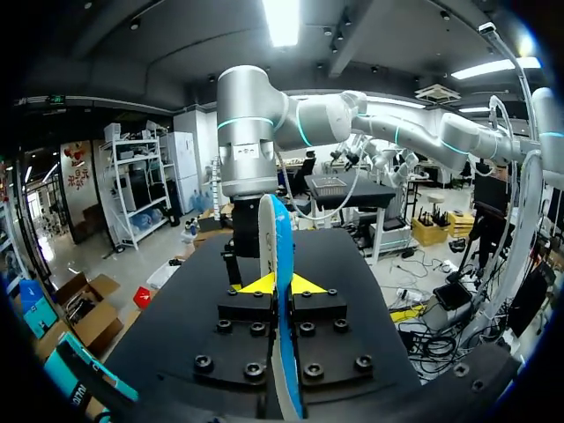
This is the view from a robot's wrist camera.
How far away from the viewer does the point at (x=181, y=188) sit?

About 372.1 centimetres.

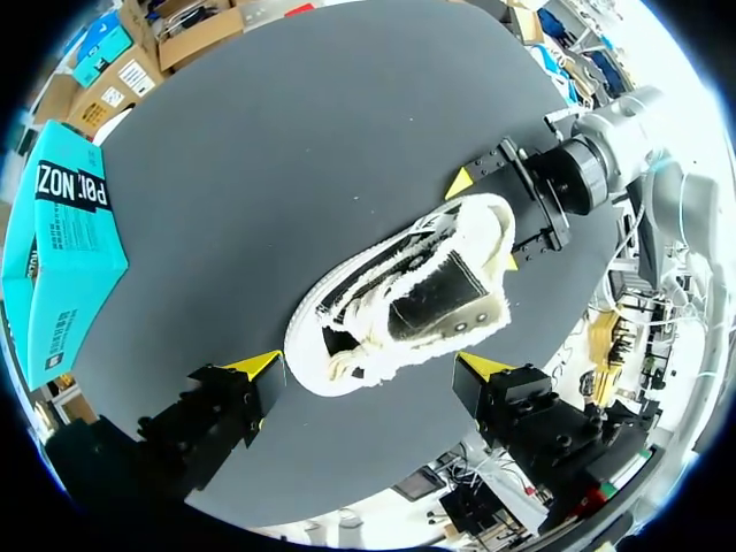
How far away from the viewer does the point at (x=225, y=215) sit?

About 20.9 centimetres.

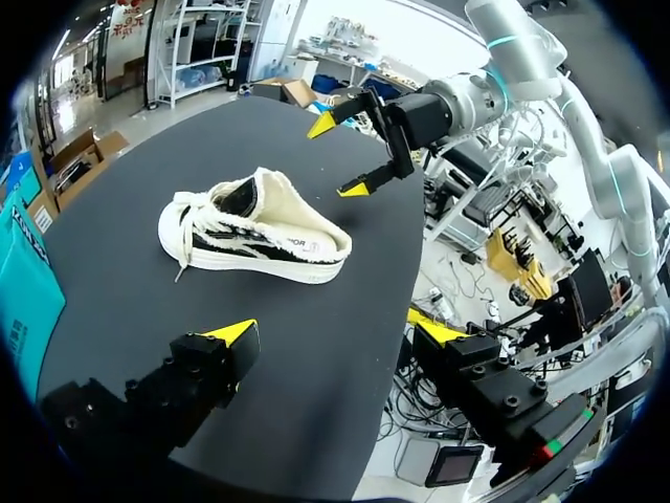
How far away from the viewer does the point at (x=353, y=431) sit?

About 18.6 centimetres.

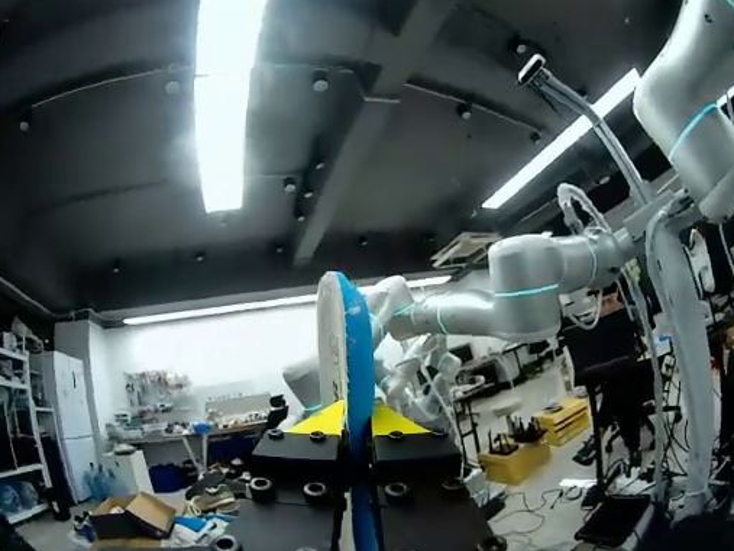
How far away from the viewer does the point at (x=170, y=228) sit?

About 346.0 centimetres.

